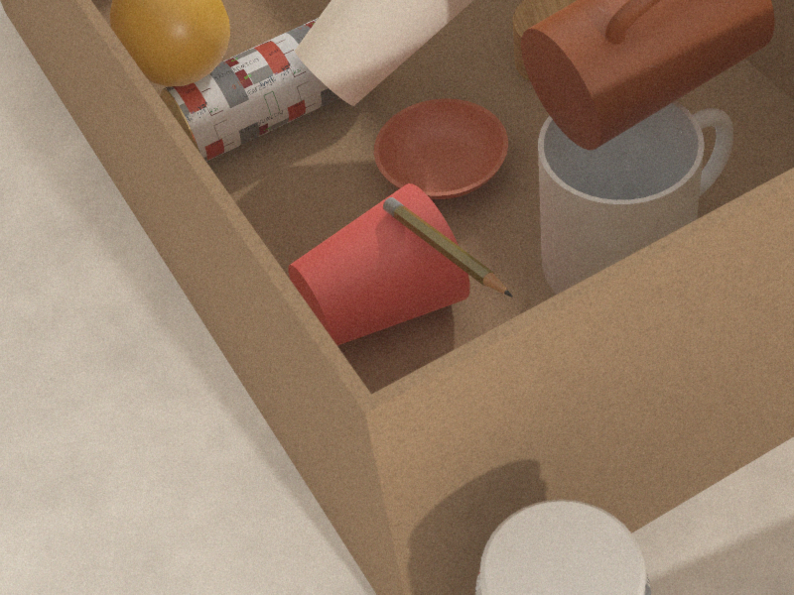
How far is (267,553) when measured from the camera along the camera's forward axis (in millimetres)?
732

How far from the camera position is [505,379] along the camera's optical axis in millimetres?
551

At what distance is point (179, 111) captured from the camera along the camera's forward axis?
2.855 feet

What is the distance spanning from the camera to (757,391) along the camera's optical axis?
0.68 m

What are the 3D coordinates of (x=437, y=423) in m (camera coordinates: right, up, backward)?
(0.016, -0.049, -0.546)

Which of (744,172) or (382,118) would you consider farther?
(382,118)

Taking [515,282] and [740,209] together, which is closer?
[740,209]

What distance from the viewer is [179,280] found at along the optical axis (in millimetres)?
840

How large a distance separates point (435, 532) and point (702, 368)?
14.3 centimetres

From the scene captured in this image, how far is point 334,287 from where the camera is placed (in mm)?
757

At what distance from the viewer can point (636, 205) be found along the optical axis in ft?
2.38

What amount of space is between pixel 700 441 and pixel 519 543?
0.559 ft

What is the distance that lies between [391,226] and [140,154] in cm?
14.0

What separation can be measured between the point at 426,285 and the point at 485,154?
14.6cm

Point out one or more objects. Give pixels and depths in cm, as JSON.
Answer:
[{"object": "pencil", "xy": [444, 245], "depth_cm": 73.1}, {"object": "bowl", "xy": [442, 147], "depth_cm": 89.2}]

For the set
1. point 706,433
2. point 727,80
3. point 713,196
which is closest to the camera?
point 706,433

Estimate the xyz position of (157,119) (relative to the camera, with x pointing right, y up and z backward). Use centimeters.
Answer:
(-10.8, 8.0, -62.9)

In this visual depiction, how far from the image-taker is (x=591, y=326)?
55.7cm
